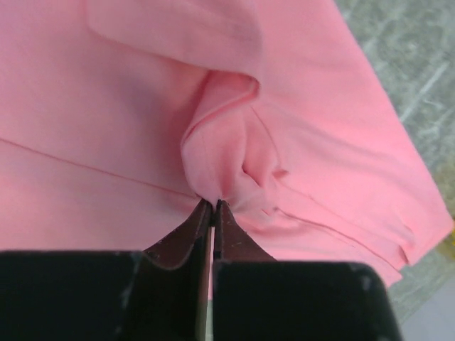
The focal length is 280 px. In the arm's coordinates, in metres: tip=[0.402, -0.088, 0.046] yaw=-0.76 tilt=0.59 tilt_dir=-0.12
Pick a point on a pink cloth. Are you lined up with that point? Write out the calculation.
Pink cloth: at (220, 170)
Going straight down, the gripper lands at: (206, 194)
Offset right in the image ≈ 0.010 m
Offset up in the image ≈ 0.011 m
Image right, in the arm's axes = (cos(yaw), sin(yaw)) = (cos(-0.76), sin(-0.76)) = (0.725, -0.689)
Image up, in the arm's axes = (-sin(yaw), cos(yaw)) = (0.689, 0.725)
Move = offset right × image right + offset up × image up = 0.010 × (0.725, -0.689) + 0.011 × (0.689, 0.725) = (0.015, 0.001) m
Goal = tip + move = (0.402, -0.088) + (0.015, 0.001) = (0.417, -0.087) m
Distance to move = √(0.015² + 0.001²) = 0.015 m
Lined up (within 0.02 m)? 0.015 < 0.02, so yes
